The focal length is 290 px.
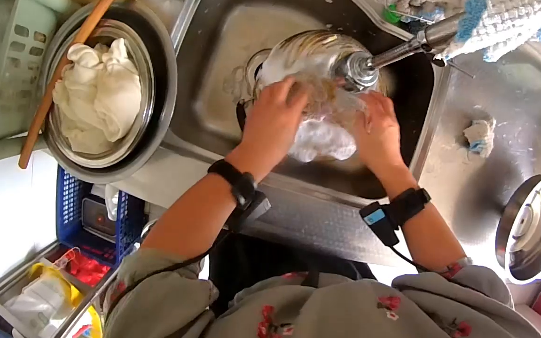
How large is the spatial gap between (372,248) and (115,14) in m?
0.609

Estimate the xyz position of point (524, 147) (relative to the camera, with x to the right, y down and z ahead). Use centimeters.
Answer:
(58.5, -3.6, 47.8)

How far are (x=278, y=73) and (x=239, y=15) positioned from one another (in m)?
0.219

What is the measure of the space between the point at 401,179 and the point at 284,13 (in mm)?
472

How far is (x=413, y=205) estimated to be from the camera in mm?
359

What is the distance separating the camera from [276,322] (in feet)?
0.860

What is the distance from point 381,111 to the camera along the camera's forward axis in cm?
39.2

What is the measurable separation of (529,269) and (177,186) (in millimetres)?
772

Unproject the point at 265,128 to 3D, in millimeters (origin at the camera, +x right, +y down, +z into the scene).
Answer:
(-7, -54, 383)

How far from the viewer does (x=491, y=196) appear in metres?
0.491

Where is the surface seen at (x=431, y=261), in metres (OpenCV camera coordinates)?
(0.215, 0.133, 0.339)

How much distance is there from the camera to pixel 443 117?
46.8cm

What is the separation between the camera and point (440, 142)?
474mm

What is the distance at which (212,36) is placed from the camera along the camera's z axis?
59.3 cm

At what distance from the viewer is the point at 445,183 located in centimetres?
49.0

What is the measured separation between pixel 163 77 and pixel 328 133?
11.45 inches

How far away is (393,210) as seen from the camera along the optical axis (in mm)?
379
